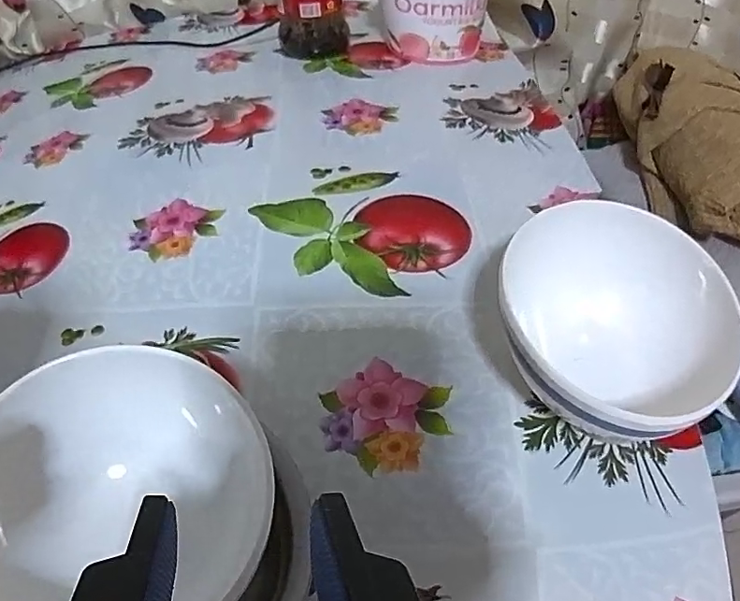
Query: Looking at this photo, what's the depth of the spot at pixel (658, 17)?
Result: 58.9 cm.
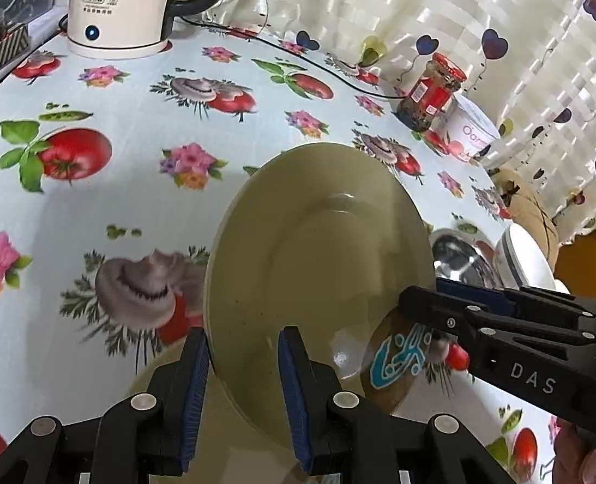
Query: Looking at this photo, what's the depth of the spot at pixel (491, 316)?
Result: 13.3 cm.
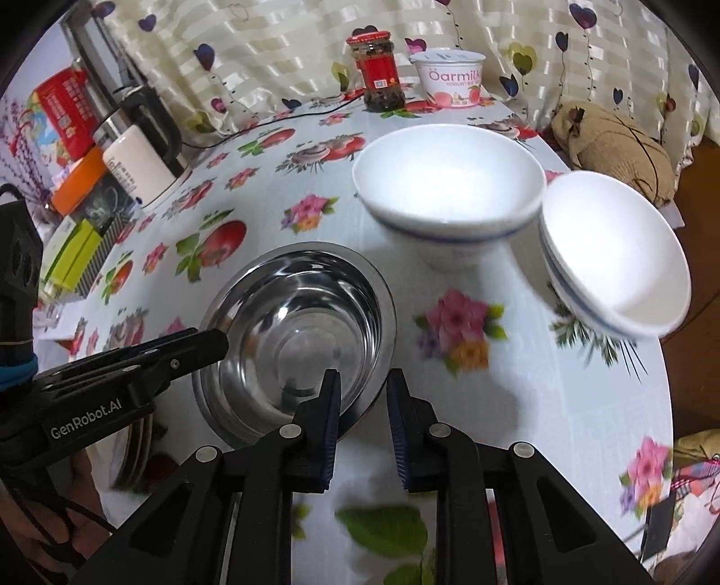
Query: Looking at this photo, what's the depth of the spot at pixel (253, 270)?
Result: 17.2 cm.
